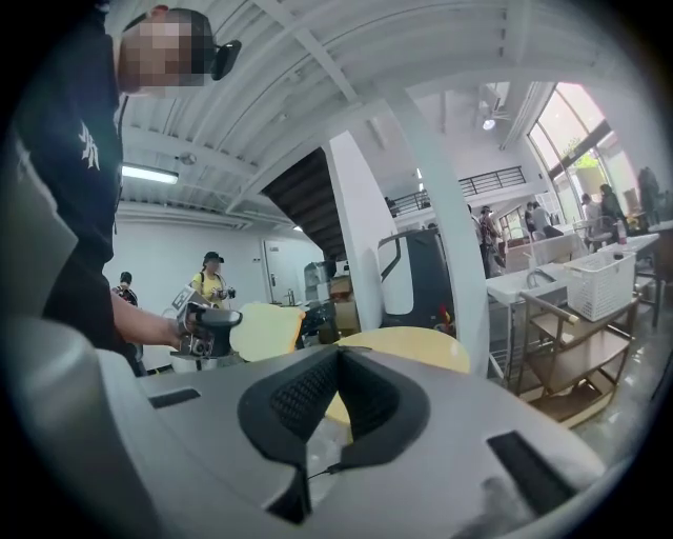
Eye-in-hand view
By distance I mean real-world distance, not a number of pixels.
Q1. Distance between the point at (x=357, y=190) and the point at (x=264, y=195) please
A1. 1.58m.

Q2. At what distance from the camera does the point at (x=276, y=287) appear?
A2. 3.90m.

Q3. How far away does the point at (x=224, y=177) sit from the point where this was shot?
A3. 1.98m.

